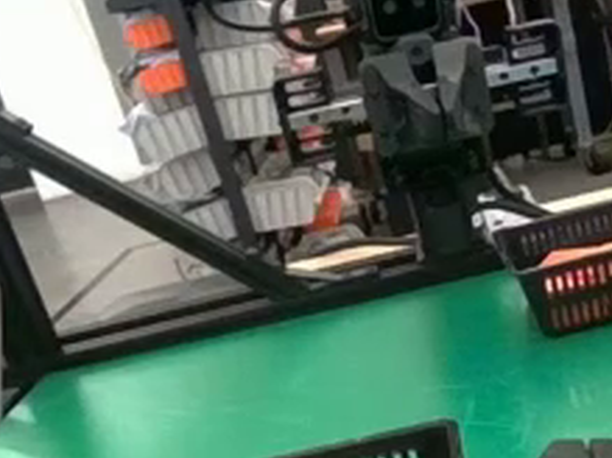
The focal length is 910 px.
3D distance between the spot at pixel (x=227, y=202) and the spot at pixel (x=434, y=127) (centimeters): 254
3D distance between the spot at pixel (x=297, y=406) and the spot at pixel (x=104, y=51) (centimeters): 458
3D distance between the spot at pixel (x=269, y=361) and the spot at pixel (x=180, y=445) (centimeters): 12
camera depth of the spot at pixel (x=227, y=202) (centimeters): 304
